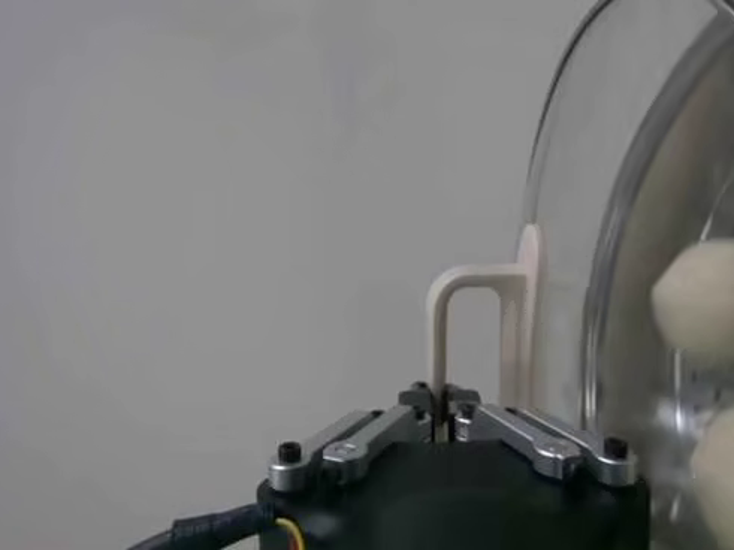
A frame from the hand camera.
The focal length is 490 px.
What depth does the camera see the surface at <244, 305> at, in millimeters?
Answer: 561 millimeters.
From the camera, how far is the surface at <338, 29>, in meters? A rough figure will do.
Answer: 0.52 meters.
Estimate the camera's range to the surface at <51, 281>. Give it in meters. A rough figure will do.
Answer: 0.57 meters.
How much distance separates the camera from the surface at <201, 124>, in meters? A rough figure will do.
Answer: 0.54 meters.
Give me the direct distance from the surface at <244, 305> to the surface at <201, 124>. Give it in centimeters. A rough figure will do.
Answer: 20 centimeters.
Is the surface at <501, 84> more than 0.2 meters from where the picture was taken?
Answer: Yes.
